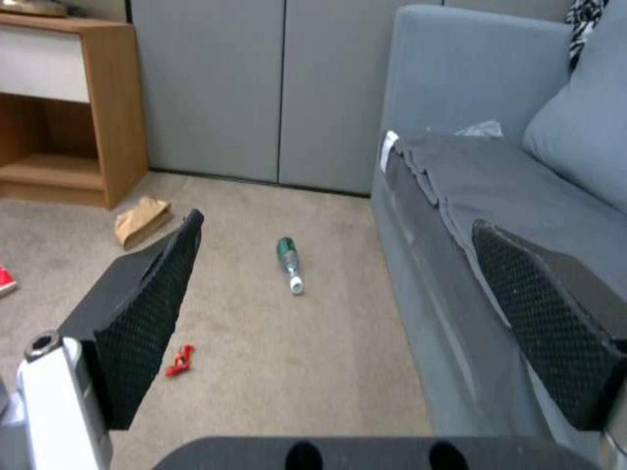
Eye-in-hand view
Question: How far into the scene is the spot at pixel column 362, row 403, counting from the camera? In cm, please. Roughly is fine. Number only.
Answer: 63

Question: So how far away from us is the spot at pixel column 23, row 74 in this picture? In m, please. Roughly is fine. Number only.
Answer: 0.94

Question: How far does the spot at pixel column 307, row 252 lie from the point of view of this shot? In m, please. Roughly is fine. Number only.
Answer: 1.02

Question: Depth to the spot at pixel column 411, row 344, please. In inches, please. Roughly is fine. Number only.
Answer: 29

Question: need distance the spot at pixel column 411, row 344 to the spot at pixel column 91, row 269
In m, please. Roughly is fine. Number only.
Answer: 0.85

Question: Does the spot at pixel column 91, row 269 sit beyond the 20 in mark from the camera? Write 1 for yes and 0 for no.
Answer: 1

